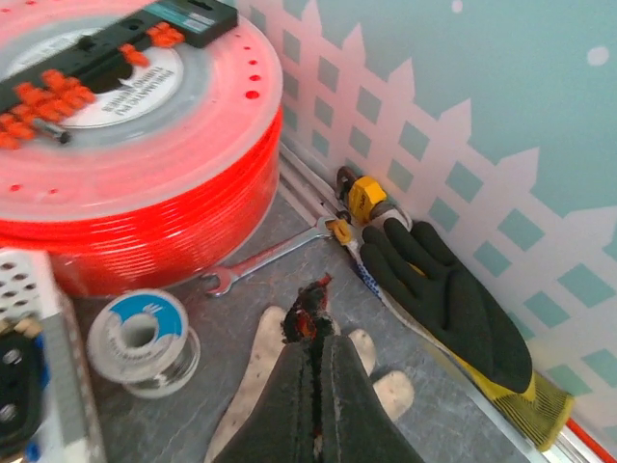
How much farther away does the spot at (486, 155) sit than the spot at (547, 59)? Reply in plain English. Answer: The distance from the camera to the spot at (486, 155) minus the distance to the spot at (547, 59) comes out to 7.0 cm.
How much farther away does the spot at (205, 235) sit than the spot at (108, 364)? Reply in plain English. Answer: The distance from the camera to the spot at (205, 235) minus the distance to the spot at (108, 364) comes out to 6.7 cm.
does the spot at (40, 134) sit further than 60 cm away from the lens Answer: no
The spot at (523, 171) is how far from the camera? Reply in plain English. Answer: The z-distance from the camera to the spot at (523, 171) is 27.1 cm.
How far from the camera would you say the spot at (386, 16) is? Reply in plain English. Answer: The estimated depth of the spot at (386, 16) from the camera is 30.0 cm.
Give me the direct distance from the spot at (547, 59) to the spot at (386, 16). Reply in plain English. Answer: In the real scene, the spot at (547, 59) and the spot at (386, 16) are separated by 13.1 cm, point to point.
